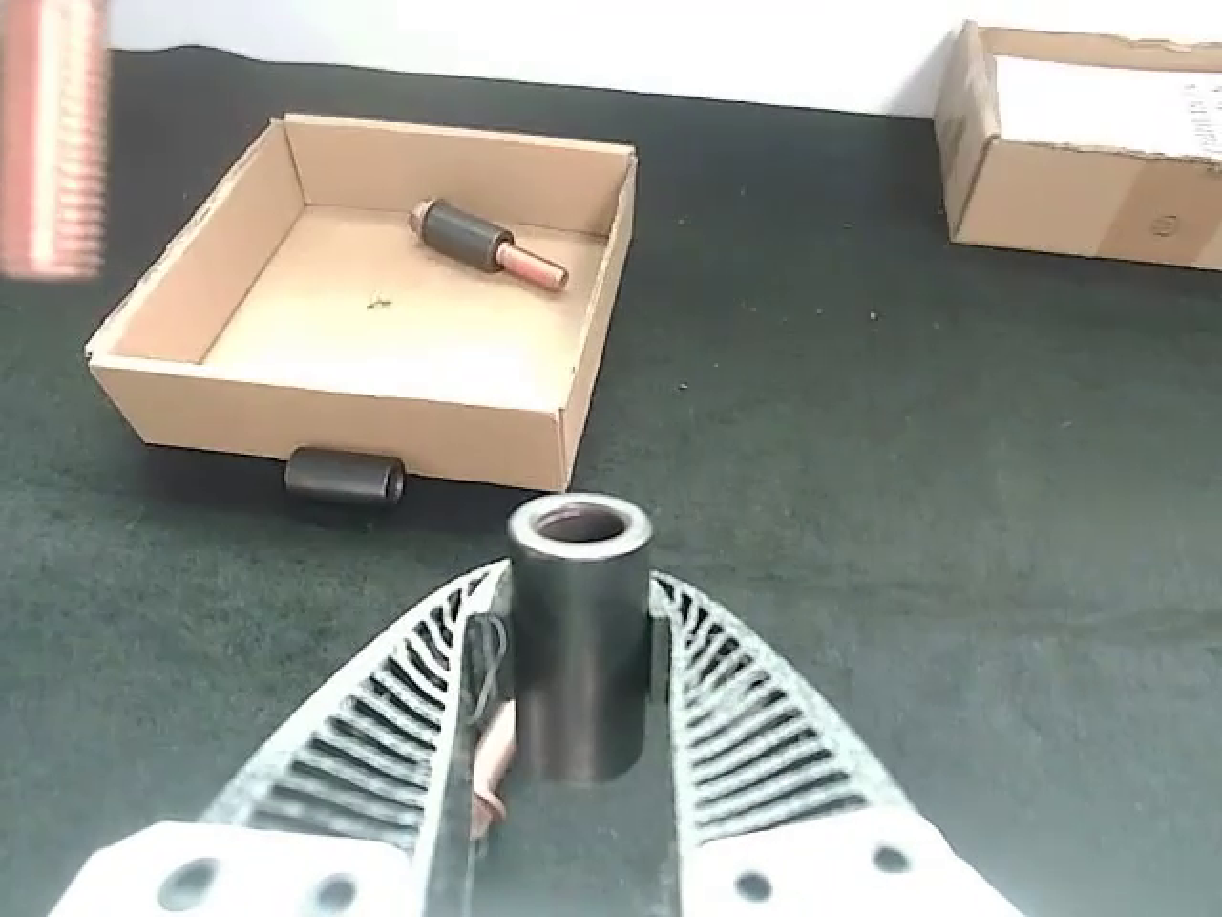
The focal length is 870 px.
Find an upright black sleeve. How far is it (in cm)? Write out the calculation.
Pixel: (579, 669)
Endpoints: (580, 493), (580, 784)
Size in pixels = 784 − 493 = 291 px
True size ≈ 4.1 cm
Depth = focal length × true size ÷ size in pixels = 870 × 4.1 ÷ 291 = 12.3 cm
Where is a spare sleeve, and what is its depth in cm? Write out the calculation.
Pixel: (342, 472)
Endpoints: (285, 470), (404, 484)
Size in pixels = √((404 − 285)² + (484 − 470)²) = 120 px
True size ≈ 3.9 cm
Depth = focal length × true size ÷ size in pixels = 870 × 3.9 ÷ 120 = 28.3 cm
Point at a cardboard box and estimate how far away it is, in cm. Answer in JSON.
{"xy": [335, 415], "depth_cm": 28.4}
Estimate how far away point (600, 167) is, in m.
0.365
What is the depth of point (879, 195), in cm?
41.9
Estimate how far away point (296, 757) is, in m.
0.087
